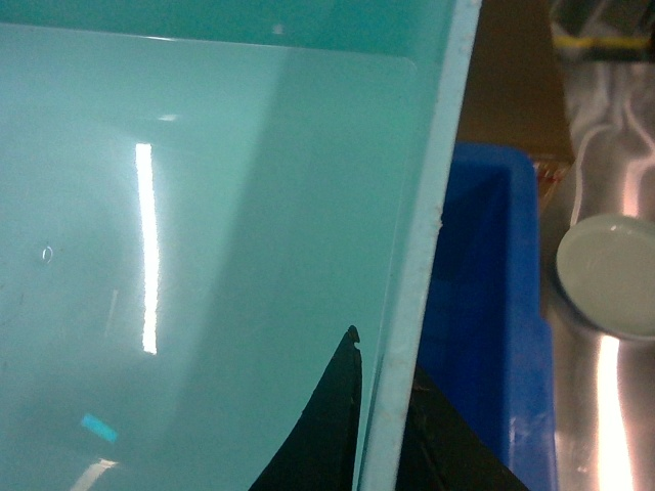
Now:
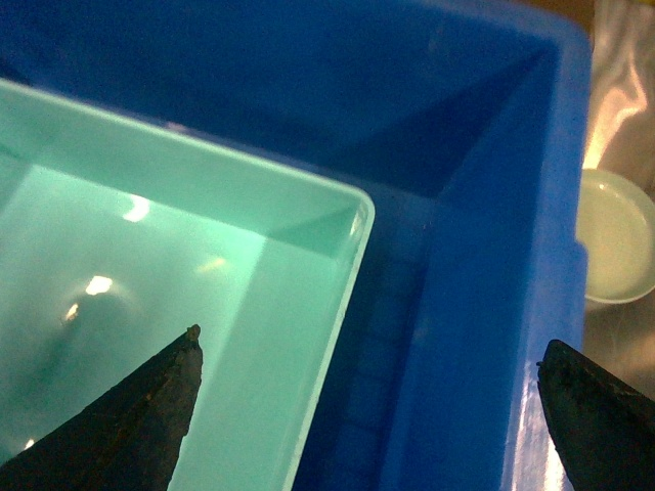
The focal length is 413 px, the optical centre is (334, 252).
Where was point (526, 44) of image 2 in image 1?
[486, 167]
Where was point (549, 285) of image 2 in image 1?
[521, 357]
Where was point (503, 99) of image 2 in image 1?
[481, 203]
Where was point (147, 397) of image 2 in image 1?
on the gripper
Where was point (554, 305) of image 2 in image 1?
[527, 372]
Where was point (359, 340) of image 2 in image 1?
hidden
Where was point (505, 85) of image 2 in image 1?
[480, 193]
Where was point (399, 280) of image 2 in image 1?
[433, 351]
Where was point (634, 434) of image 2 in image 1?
on the gripper
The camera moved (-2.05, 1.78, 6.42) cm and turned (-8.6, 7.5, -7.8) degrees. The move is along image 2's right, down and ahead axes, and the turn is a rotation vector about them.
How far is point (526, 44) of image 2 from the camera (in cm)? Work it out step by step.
In image 1: (486, 167)
Lens distortion: small
Without the rotation = (486, 167) rotated by (8.6, -7.5, 7.8) degrees = (446, 123)
Parallax in x = 446 − 526 = -80 px
Pixels from centre = 446 − 334 = 112 px
Depth = (focal length × move right − pixels from centre × move ahead) ÷ parallax = (413 × (-2.05) − 112 × 6.42) ÷ (-80) = (-846.65 − 719.04) ÷ (-80) = -1565.69 ÷ (-80) = 19.6 cm
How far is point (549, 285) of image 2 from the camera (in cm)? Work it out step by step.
In image 1: (521, 357)
Lens distortion: small
Without the rotation = (521, 357) rotated by (8.6, -7.5, 7.8) degrees = (444, 309)
Parallax in x = 444 − 549 = -105 px
Pixels from centre = 444 − 334 = 110 px
Depth = (focal length × move right − pixels from centre × move ahead) ÷ parallax = (413 × (-2.05) − 110 × 6.42) ÷ (-105) = (-846.65 − 706.2) ÷ (-105) = -1552.85 ÷ (-105) = 14.8 cm
